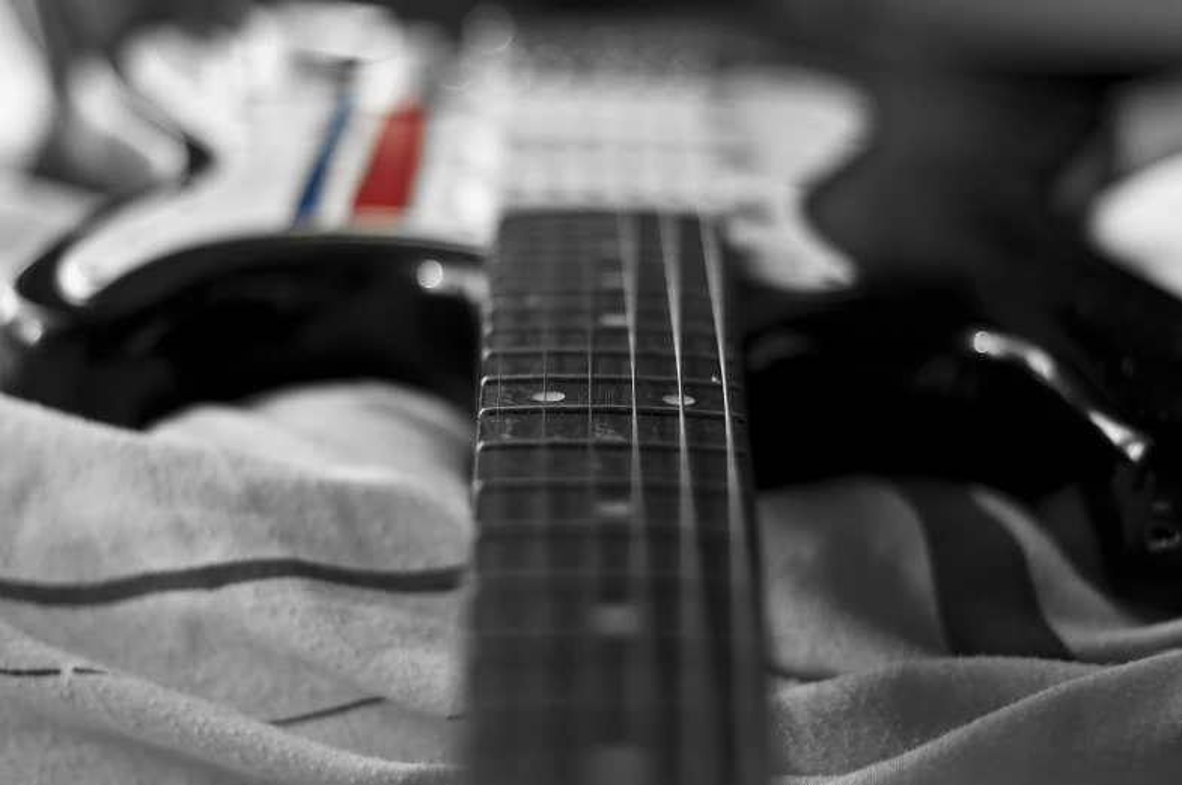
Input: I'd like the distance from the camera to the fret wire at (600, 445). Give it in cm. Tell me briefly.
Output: Looks like 35.0 cm.
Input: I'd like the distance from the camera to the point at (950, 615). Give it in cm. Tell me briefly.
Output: Looks like 38.9 cm.
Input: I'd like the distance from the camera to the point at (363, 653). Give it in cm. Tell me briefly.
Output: Looks like 36.3 cm.
